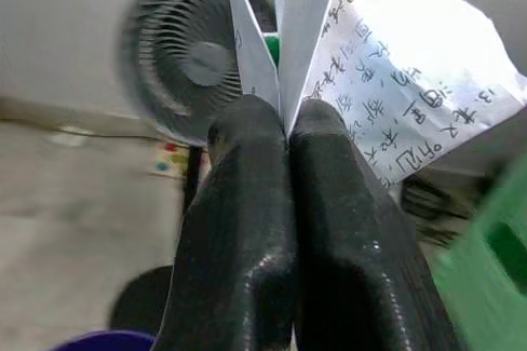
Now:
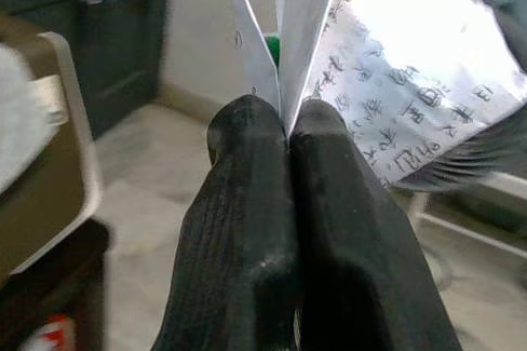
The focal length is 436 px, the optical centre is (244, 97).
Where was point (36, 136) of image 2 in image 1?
out of view
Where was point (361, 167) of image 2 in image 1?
on the gripper
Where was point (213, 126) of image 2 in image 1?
on the gripper
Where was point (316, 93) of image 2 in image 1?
moved
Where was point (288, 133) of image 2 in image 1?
on the gripper
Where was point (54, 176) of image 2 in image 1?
out of view
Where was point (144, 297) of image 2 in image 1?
out of view
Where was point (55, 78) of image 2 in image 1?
out of view
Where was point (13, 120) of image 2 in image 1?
out of view
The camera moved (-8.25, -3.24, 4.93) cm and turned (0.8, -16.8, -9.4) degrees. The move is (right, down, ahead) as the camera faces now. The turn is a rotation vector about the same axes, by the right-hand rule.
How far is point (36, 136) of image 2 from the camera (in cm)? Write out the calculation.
Match in image 1: out of view, so can't triangulate
Depth ≈ 36.5 cm
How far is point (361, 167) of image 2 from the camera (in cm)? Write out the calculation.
Match in image 1: it moves with the camera, so can't triangulate
Depth ≈ 6.9 cm
